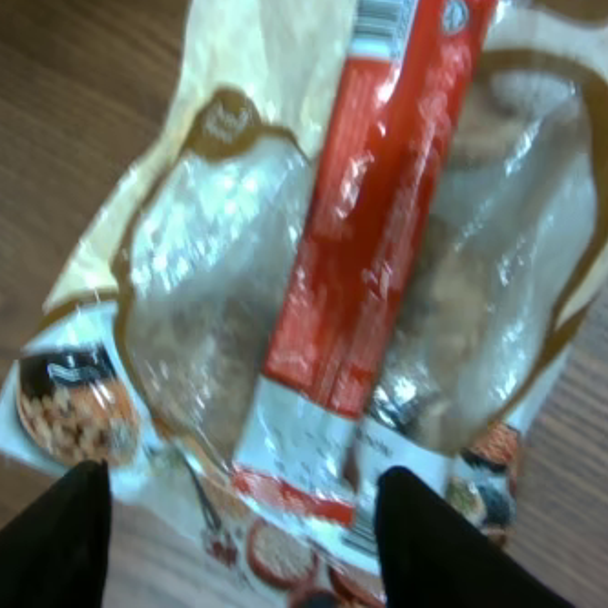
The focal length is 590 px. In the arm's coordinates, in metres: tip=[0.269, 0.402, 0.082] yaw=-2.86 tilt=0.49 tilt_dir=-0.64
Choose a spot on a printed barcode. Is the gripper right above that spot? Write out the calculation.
Printed barcode: pixel (393, 8)
Where the gripper would land: (315, 410)
Error right in the picture ≈ 0.017 m
Error up in the picture ≈ 0.095 m
Picture right, in the arm's axes = (cos(yaw), sin(yaw)) = (cos(-2.86), sin(-2.86)) = (-0.961, -0.278)
Picture up, in the arm's axes = (-sin(yaw), cos(yaw)) = (0.278, -0.961)
Move = error right · picture right + error up · picture up = 0.017 · (-0.961, -0.278) + 0.095 · (0.278, -0.961) = (0.010, -0.096) m
Goal = tip + move = (0.269, 0.402) + (0.010, -0.096) = (0.279, 0.306) m
Length of the move = √(0.010² + (-0.096)²) = 0.097 m
Lined up (within 0.02 m)? 0.097 ≥ 0.02, so no
